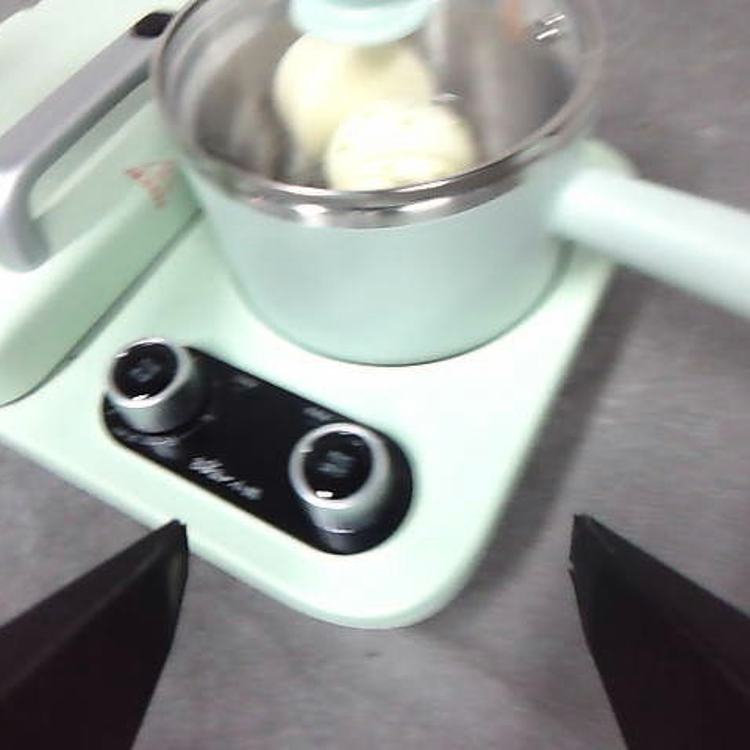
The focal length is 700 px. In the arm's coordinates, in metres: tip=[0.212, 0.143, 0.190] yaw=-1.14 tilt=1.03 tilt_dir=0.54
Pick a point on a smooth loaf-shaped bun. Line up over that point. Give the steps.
Smooth loaf-shaped bun: pixel (392, 144)
Spot straight below the gripper: (449, 735)
Error right in the picture: about -0.003 m
Error up in the picture: about 0.174 m
Picture right, in the arm's axes = (cos(yaw), sin(yaw)) = (cos(-1.14), sin(-1.14)) = (0.418, -0.909)
Picture up, in the arm's axes = (-sin(yaw), cos(yaw)) = (0.909, 0.418)
Move = error right * picture right + error up * picture up = -0.003 * (0.418, -0.909) + 0.174 * (0.909, 0.418) = (0.157, 0.075) m
New position = tip + move = (0.212, 0.143) + (0.157, 0.075) = (0.369, 0.218) m
Distance to move = sqrt(0.157^2 + 0.075^2) = 0.174 m
Lined up before moving (within 0.02 m)? 0.174 >= 0.02, so no
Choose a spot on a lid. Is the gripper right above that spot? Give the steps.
Lid: pixel (335, 113)
Spot straight below the gripper: (449, 735)
Error right in the picture: about -0.027 m
Error up in the picture: about 0.204 m
Picture right, in the arm's axes = (cos(yaw), sin(yaw)) = (cos(-1.14), sin(-1.14)) = (0.418, -0.909)
Picture up, in the arm's axes = (-sin(yaw), cos(yaw)) = (0.909, 0.418)
Move = error right * picture right + error up * picture up = -0.027 * (0.418, -0.909) + 0.204 * (0.909, 0.418) = (0.174, 0.110) m
New position = tip + move = (0.212, 0.143) + (0.174, 0.110) = (0.386, 0.253) m
Distance to move = sqrt(0.174^2 + 0.110^2) = 0.206 m
Lined up (within 0.02 m)? 0.206 >= 0.02, so no
